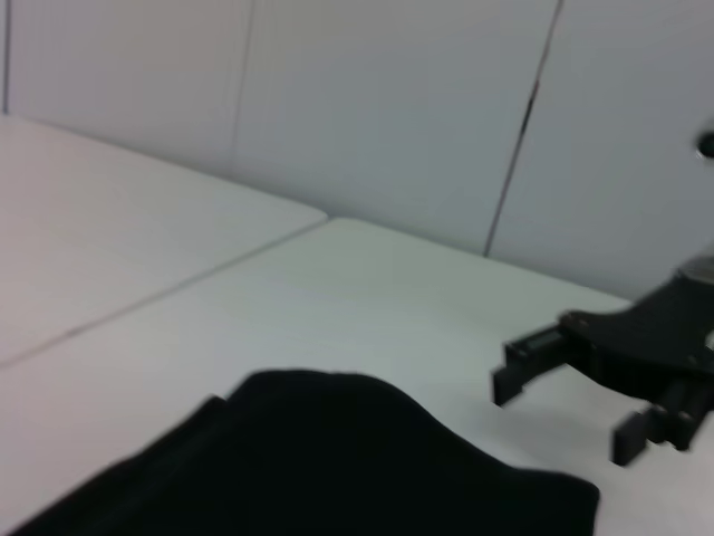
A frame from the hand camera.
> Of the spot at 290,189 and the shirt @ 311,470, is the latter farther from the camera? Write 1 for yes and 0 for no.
0
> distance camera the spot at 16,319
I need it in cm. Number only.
48.4
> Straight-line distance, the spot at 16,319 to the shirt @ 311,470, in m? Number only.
0.253
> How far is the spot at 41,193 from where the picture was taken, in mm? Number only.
742
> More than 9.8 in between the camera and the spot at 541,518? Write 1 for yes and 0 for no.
1
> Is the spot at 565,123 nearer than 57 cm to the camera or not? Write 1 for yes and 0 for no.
0
